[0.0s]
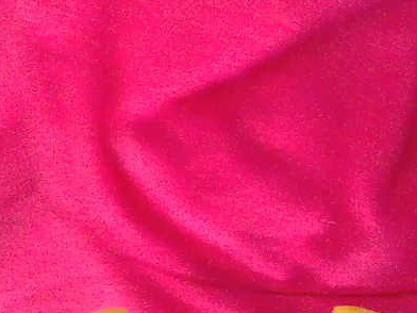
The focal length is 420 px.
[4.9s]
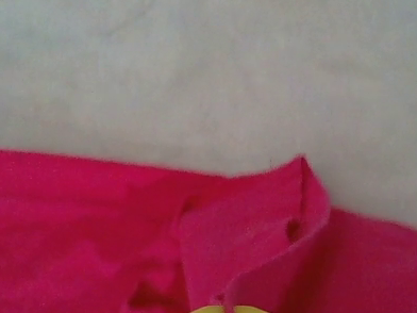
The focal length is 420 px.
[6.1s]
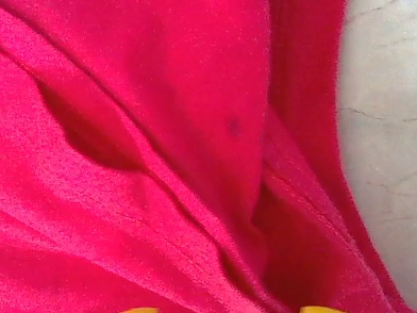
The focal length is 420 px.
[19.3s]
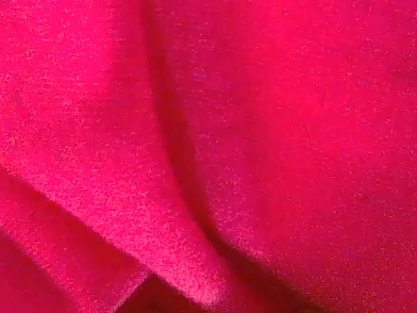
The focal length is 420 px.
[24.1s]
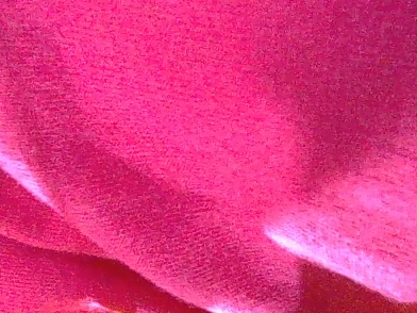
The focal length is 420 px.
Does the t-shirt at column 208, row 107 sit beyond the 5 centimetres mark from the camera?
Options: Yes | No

Yes

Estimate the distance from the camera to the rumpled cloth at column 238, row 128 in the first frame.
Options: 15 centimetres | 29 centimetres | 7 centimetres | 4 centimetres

15 centimetres

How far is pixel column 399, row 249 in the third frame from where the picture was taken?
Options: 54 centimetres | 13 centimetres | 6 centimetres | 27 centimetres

13 centimetres

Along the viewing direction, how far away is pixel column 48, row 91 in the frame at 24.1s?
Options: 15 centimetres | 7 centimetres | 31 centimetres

7 centimetres

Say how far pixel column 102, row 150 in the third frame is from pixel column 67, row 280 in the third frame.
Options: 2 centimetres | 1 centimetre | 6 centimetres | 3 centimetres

6 centimetres

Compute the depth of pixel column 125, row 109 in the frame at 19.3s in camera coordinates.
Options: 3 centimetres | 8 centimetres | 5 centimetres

8 centimetres

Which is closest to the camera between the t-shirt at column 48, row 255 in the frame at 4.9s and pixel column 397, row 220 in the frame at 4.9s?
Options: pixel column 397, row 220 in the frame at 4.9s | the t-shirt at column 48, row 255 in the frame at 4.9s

pixel column 397, row 220 in the frame at 4.9s

